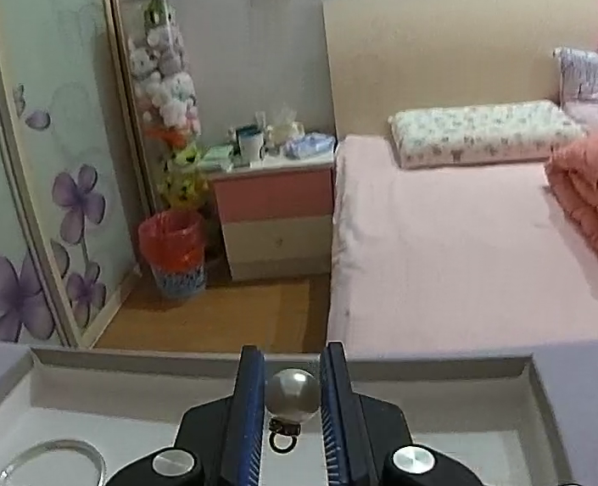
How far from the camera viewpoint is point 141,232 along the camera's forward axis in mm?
1928

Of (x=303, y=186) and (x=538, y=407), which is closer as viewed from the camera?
(x=538, y=407)

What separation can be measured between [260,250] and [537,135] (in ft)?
3.527

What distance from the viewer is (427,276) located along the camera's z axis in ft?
3.396

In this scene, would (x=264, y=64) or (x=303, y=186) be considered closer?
(x=303, y=186)

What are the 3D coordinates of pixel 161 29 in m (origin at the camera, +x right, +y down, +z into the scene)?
(-0.519, -0.807, 1.821)

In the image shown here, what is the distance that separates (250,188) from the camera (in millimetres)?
1878

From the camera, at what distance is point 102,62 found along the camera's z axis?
1898 millimetres

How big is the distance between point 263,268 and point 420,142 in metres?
0.767

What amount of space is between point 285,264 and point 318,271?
12.8cm

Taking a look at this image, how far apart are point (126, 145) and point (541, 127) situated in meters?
1.630

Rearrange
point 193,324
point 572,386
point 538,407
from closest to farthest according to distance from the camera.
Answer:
point 538,407 < point 572,386 < point 193,324

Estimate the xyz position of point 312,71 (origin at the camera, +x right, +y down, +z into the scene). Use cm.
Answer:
(5.5, -68.2, 201.4)

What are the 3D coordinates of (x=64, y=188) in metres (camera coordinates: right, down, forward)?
(-0.787, -0.179, 1.630)

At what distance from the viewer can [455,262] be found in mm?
1067

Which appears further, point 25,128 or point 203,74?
point 203,74

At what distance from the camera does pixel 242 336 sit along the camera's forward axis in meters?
1.698

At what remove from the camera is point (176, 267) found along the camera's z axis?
189.8 cm

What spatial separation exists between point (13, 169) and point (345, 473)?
156.3 centimetres

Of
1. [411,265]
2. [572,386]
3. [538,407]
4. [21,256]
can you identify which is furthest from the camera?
[21,256]

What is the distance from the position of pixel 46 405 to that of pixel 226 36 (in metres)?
1.928

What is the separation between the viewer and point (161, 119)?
1958mm

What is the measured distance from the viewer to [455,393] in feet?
0.895
